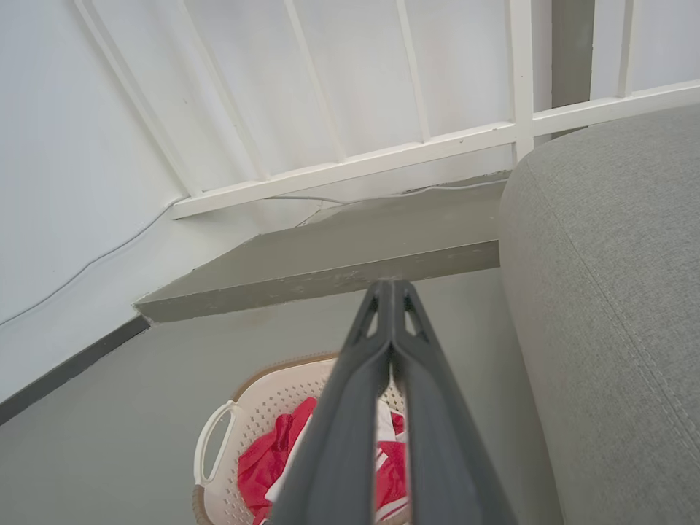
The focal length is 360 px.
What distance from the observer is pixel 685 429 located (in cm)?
16.6

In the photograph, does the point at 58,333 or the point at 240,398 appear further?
the point at 58,333

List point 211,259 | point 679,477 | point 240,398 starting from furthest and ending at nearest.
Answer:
point 211,259 > point 240,398 > point 679,477

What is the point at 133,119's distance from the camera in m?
0.843

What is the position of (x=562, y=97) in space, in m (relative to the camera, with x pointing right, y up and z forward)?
(0.547, 0.426, 0.866)

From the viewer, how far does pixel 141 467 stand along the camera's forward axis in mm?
651

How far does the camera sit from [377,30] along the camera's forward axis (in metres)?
0.860

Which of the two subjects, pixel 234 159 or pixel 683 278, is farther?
pixel 234 159

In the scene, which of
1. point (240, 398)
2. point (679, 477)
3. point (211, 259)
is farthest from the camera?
point (211, 259)

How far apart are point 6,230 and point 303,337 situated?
0.663 m

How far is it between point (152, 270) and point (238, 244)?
230 millimetres

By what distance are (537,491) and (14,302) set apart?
1.075 m

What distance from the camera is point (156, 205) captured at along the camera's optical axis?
92.8cm

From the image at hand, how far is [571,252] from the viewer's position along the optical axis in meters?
0.298

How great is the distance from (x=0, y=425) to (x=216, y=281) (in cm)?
60.0

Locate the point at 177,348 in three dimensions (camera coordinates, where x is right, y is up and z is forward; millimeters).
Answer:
(-410, -207, 892)

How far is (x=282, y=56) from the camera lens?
917 mm

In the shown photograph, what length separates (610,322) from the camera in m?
0.234

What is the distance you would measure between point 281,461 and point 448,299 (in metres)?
0.419

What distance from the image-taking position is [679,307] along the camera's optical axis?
203 mm

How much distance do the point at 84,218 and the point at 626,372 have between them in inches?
40.32

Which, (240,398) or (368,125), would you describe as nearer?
(240,398)

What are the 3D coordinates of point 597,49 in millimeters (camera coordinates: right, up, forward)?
(574, 495, 766)
